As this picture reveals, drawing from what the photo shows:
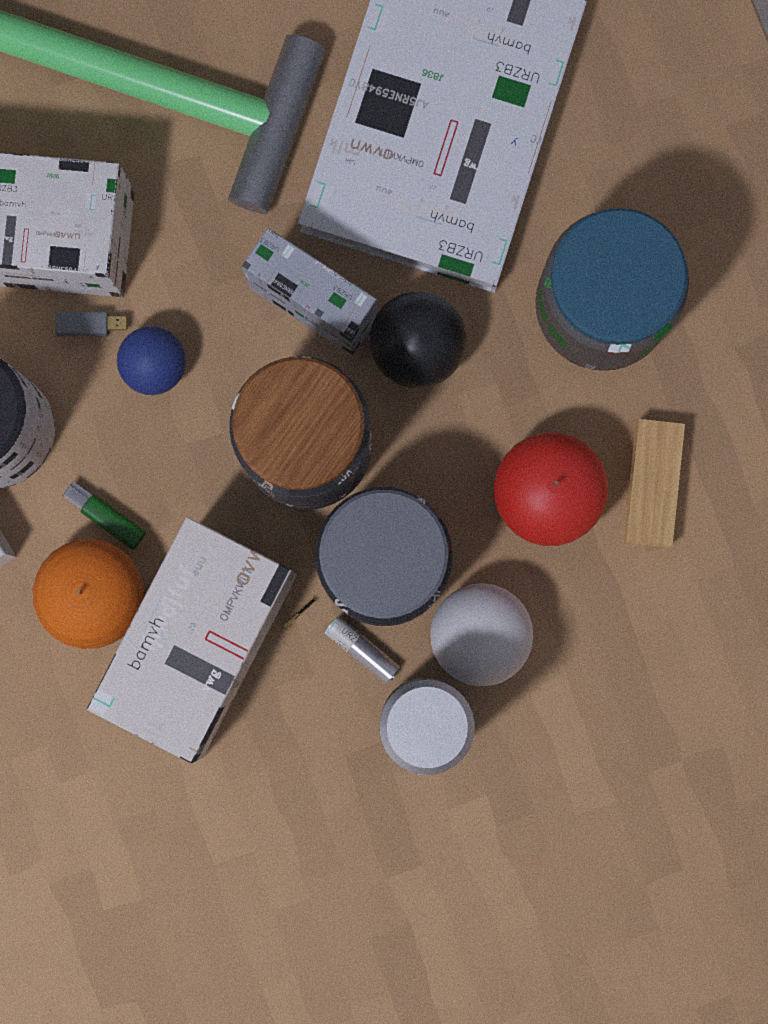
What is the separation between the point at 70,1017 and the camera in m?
1.241

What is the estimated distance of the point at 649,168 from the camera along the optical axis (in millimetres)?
1279

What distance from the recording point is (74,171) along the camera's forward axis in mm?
1205

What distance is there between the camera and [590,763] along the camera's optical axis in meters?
1.251

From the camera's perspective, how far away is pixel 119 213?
48.23 inches

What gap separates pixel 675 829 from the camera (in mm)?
1248

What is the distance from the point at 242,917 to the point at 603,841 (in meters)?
0.228

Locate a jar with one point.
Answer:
(384,556)

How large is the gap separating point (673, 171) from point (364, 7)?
22.3cm

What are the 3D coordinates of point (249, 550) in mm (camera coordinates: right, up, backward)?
(-79, -23, -1188)

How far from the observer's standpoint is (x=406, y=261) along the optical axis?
1.273 m

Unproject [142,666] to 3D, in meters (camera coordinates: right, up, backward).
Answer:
(-0.142, -0.091, -1.184)

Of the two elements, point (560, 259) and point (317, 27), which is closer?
point (560, 259)

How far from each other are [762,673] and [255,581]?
0.324 meters

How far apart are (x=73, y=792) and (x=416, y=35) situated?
1.700 feet

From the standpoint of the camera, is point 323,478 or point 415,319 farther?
point 415,319

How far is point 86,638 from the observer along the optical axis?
1.208 meters
